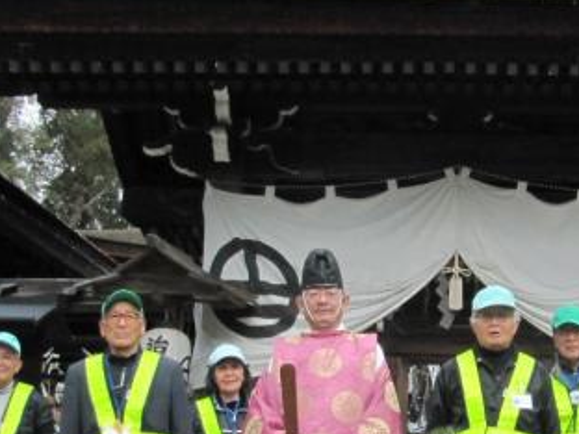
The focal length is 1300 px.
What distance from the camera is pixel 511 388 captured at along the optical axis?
5628 mm

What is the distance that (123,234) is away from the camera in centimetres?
1789

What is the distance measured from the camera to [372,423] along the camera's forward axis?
18.5 ft

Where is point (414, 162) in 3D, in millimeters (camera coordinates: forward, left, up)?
(9932, -958, 418)

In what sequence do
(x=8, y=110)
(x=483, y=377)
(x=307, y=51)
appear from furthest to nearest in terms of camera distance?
(x=8, y=110) → (x=307, y=51) → (x=483, y=377)

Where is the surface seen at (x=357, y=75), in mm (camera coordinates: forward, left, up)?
(9190, -479, 998)

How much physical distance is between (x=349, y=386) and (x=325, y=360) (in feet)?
0.52

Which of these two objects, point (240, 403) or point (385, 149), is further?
point (385, 149)

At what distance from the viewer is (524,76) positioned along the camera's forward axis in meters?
9.11

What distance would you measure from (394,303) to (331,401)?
12.2 feet

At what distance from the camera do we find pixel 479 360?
574 cm

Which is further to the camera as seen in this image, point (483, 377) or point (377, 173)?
point (377, 173)

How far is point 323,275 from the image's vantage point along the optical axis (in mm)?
5712

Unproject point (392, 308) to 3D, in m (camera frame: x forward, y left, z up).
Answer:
(9.36, -0.74, -0.66)

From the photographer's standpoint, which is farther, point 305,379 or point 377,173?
point 377,173

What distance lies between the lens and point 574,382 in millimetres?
6943

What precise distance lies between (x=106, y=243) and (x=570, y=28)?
9649mm

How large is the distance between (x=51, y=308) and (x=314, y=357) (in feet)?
13.7

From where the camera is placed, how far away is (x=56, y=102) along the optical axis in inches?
381

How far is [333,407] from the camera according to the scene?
567 centimetres

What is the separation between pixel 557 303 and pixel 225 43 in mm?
2986

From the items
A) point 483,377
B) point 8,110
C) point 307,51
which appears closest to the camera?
point 483,377

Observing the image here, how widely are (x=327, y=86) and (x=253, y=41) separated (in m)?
0.76
